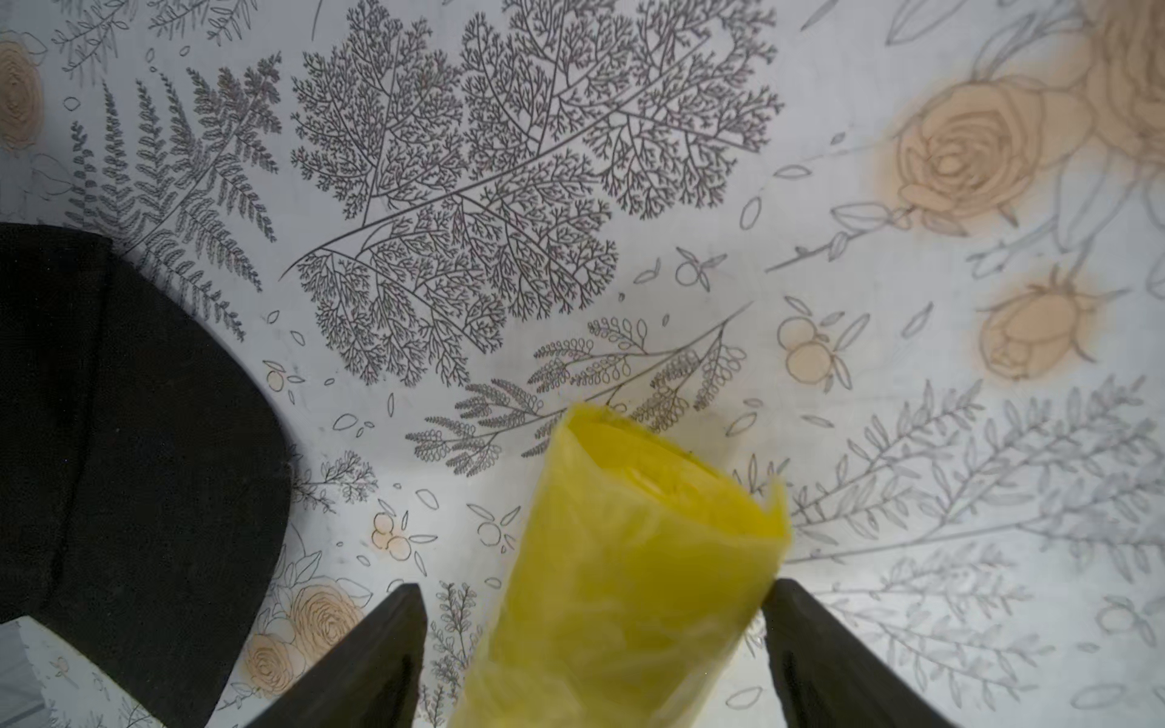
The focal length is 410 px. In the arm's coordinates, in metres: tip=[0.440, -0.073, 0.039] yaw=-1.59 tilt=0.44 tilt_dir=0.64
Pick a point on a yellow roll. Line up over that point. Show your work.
Yellow roll: at (636, 568)
Where the gripper would land: (590, 598)
Gap right in the image ≈ 0.014 m
Gap up in the image ≈ 0.020 m
Image right, in the arm's axes = (cos(yaw), sin(yaw)) = (cos(-1.59), sin(-1.59)) = (-0.019, -1.000)
Image up, in the arm's axes = (-sin(yaw), cos(yaw)) = (1.000, -0.019)
Move = gap right × image right + gap up × image up = 0.014 × (-0.019, -1.000) + 0.020 × (1.000, -0.019) = (0.020, -0.014) m
New position = tip + move = (0.440, -0.073) + (0.020, -0.014) = (0.460, -0.087) m
Length of the move = √(0.020² + (-0.014)²) = 0.024 m
Lined up before the move (within 0.02 m)? 0.024 ≥ 0.02, so no
